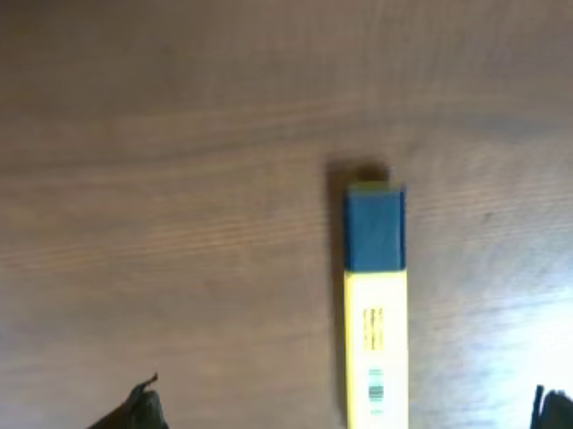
A string stretched from point column 568, row 370 to point column 423, row 68 would measure 149 millimeters.
Judging by eye, point column 568, row 370 is 225 millimeters from the camera.
The direct distance between point column 491, row 64 and point column 466, row 217 works out to 62 millimeters.
The distance of point column 237, row 201 from point column 106, row 145 is about 56 millimeters.
The distance between the lens and point column 423, row 68 is 205 millimeters.
The camera is separated from point column 237, row 201 by 221 millimeters.
Point column 466, row 217 sits 215 millimeters from the camera.
